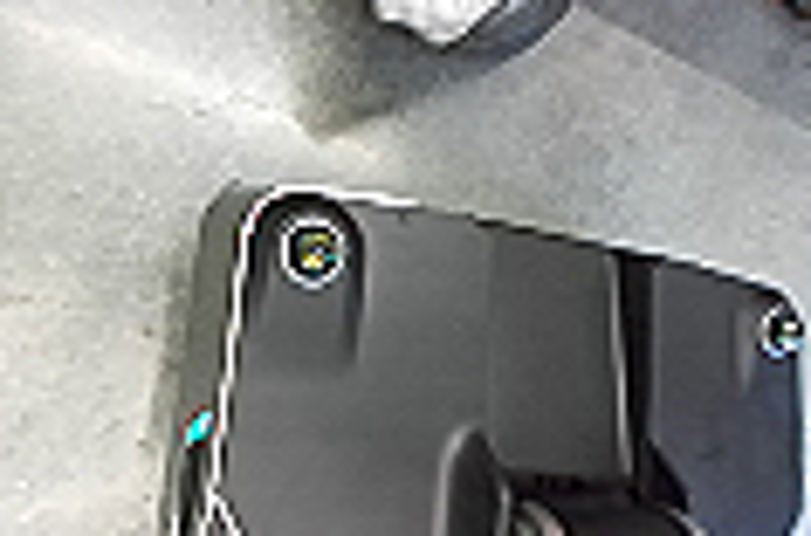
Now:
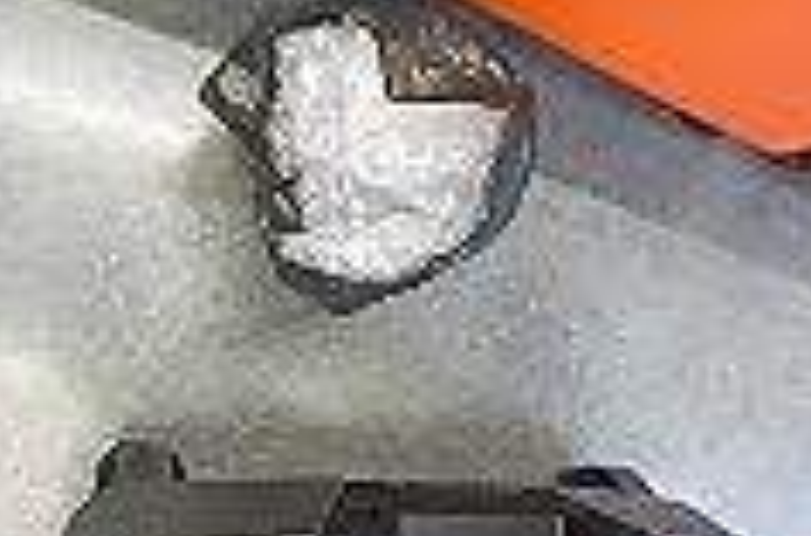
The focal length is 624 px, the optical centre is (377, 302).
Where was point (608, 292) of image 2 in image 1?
[643, 124]
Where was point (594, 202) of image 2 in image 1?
[633, 40]
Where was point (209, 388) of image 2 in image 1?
[297, 165]
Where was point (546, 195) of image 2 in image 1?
[589, 29]
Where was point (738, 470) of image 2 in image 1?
hidden
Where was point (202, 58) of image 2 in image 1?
out of view
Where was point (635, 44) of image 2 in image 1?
out of view
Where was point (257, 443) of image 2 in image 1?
hidden
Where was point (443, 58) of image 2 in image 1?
out of view
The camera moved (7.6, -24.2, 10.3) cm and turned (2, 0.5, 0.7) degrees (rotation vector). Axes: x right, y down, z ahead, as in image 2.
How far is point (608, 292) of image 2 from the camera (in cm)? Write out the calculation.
In image 1: (643, 124)
Lens distortion: small
Corrected for the turn = (643, 124) rotated by (-2, -0.5, -0.7) degrees = (632, 145)
Shift in y = 145 − 292 = -147 px
Pixels from centre = 145 − 302 = -157 px
Depth = (focal length × move down − pixels from centre × move ahead) / shift = (624 × (-24.2) − (-157) × 10.3) / (-147) = (-15100.8 − (-1617.1)) / (-147) = -13483.7 / (-147) = 91.7 cm
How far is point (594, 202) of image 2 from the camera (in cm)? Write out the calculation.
In image 1: (633, 40)
Lens distortion: small
Corrected for the turn = (633, 40) rotated by (-2, -0.5, -0.7) degrees = (620, 63)
Shift in y = 63 − 202 = -139 px
Pixels from centre = 63 − 302 = -239 px
Depth = (focal length × move down − pixels from centre × move ahead) / shift = (624 × (-24.2) − (-239) × 10.3) / (-139) = (-15100.8 − (-2461.7)) / (-139) = -12639.1 / (-139) = 90.9 cm
